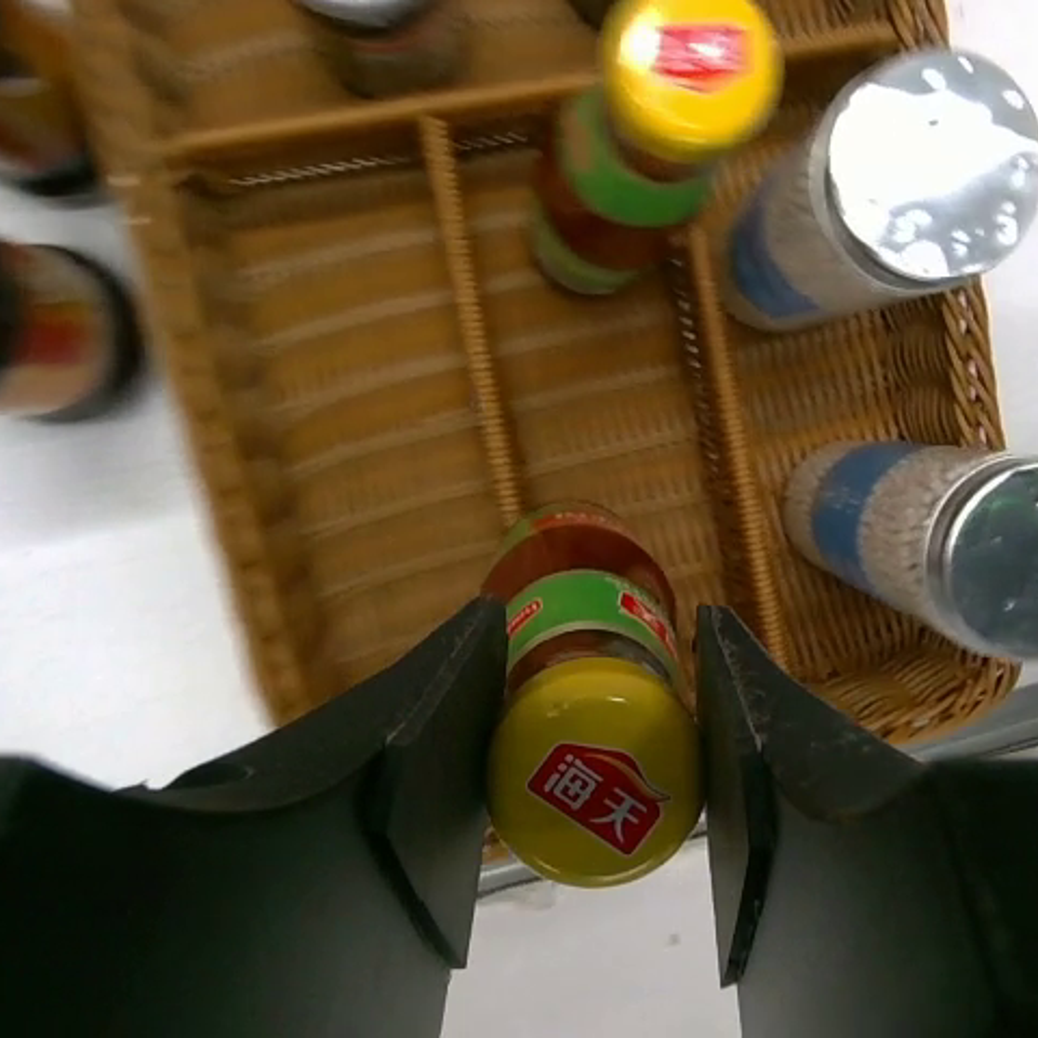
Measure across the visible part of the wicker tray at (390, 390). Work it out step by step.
Real size ≈ 30.0 cm
Edges: (165, 369), (991, 369)
Size in the image = 991 - 165 = 826 px
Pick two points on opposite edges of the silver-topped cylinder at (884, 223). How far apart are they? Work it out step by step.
Real size ≈ 5.7 cm
Edges: (848, 84), (904, 300)
Size in the image = √((904 - 848)² + (300 - 84)²) = 223 px
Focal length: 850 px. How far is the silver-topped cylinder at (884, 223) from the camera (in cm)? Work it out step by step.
Depth = focal length · real size / size in the image = 850 · 5.7 / 223 = 21.7 cm
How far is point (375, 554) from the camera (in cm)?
35.5
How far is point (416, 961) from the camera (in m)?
0.092
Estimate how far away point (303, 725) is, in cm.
9.1
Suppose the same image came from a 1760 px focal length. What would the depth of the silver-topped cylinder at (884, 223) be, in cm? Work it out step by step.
Depth = focal length · real size / size in the image = 1760 · 5.7 / 223 = 45.0 cm
